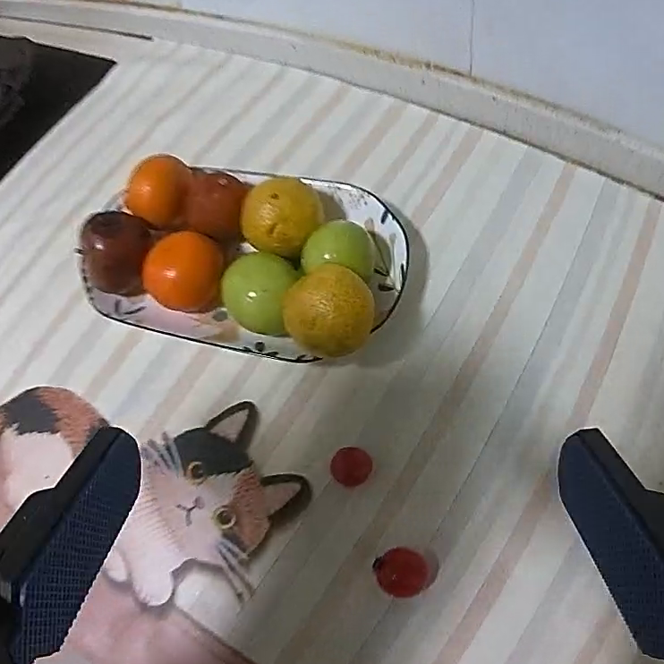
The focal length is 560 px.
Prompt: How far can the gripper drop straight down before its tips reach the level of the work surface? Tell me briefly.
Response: The tips are 9.5 in up.

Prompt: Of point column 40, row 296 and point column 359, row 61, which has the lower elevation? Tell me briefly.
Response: It's point column 40, row 296.

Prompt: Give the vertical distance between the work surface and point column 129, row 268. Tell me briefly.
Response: Its height is 1.8 in.

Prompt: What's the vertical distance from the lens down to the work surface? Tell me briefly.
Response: It's 14.6 in up.

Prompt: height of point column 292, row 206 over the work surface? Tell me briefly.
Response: It's 2.5 in up.

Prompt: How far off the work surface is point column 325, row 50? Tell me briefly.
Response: It's 1.5 in up.

